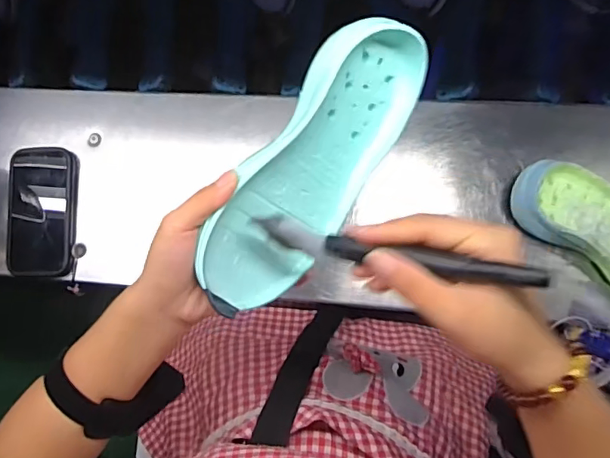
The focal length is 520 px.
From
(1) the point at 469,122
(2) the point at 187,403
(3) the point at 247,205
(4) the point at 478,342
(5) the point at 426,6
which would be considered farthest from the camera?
(5) the point at 426,6

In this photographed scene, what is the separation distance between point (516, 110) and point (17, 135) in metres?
0.594

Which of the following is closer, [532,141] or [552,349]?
[552,349]

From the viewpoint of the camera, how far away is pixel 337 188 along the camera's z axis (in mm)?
388

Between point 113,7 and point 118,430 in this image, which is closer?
point 118,430

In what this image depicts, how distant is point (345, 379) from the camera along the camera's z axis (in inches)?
22.71

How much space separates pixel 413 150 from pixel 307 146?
276 mm

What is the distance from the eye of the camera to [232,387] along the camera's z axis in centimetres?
50.8

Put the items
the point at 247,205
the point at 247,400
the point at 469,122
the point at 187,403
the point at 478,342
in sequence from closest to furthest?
the point at 478,342 < the point at 247,205 < the point at 247,400 < the point at 187,403 < the point at 469,122

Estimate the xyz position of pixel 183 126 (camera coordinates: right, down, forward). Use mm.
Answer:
(-146, -122, 624)

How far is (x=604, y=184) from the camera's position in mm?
565

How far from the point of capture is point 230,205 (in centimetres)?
34.9

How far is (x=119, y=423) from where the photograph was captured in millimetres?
382

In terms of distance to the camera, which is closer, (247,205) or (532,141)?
(247,205)

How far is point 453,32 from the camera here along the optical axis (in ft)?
2.246

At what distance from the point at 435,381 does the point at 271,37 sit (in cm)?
47.4

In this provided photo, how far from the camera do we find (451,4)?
679mm

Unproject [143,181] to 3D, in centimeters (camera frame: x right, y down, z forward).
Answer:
(-19.8, -5.8, 63.0)

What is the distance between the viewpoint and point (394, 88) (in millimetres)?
390

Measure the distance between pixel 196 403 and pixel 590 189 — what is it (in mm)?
465

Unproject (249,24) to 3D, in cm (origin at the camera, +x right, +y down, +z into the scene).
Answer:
(-7.4, -26.8, 70.5)

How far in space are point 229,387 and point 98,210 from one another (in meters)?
0.285

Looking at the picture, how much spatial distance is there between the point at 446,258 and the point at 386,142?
0.132 m
